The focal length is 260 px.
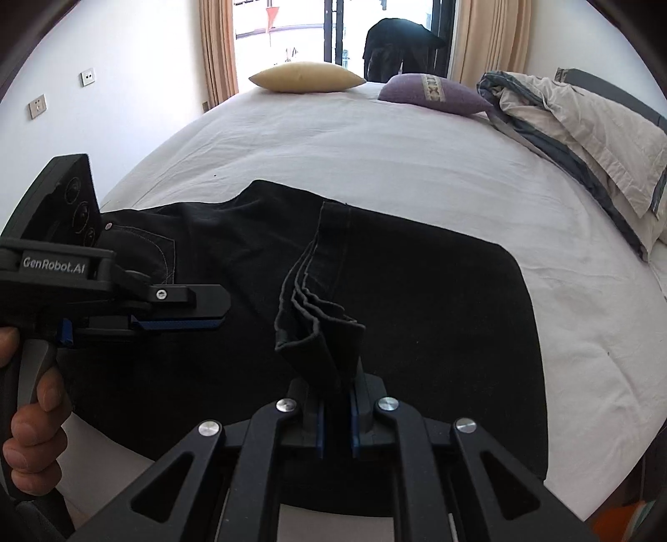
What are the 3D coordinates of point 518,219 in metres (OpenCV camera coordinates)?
(0.272, -0.103, 0.295)

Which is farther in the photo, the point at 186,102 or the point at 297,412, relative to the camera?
the point at 186,102

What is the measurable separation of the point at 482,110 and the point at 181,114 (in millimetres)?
2007

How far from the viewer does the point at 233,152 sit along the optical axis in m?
0.366

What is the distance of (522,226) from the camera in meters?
0.285

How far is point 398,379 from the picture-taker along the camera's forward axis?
0.156 metres

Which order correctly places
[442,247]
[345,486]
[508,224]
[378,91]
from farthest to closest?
[378,91] → [508,224] → [442,247] → [345,486]

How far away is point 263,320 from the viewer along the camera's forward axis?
0.172m

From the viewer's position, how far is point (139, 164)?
369 mm

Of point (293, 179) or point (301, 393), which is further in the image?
point (293, 179)

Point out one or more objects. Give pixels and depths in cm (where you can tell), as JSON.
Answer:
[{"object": "yellow pillow", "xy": [307, 77], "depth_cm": 69.6}, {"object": "white bed", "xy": [334, 159], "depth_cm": 34.7}, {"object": "purple pillow", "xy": [434, 94], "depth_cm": 67.8}, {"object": "stacked leg hems", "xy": [317, 329]}]

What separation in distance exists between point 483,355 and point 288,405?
0.152 metres

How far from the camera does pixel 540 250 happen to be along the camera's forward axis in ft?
0.842

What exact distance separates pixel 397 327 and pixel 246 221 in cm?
16.2

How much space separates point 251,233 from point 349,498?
0.713 feet

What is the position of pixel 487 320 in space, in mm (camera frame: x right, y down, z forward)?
(122, 25, 176)

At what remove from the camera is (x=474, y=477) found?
0.044 meters

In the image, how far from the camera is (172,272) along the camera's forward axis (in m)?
0.193
